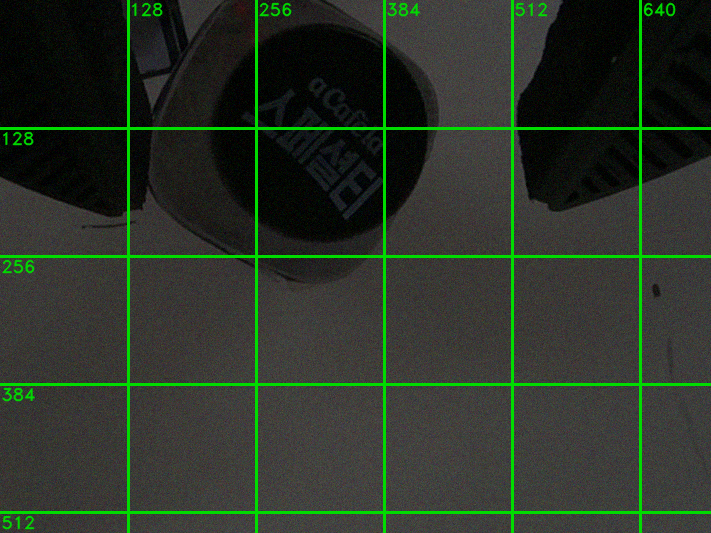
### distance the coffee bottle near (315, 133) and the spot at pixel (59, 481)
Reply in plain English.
It's about 24.3 cm.

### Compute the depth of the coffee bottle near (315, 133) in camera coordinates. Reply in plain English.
Roughly 11.2 cm from the viewpoint.

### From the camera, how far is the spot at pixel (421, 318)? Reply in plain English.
Approximately 30.2 cm.

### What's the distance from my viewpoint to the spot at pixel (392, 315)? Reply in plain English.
That's 29.9 cm.

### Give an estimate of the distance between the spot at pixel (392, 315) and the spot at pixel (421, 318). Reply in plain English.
That's roughly 1.4 cm.

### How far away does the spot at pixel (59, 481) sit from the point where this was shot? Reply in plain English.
27.9 cm.

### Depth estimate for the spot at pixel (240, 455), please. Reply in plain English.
About 29.5 cm from the camera.

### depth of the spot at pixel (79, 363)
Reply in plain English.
It's about 27.2 cm away.

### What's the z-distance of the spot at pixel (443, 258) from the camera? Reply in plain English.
29.9 cm.

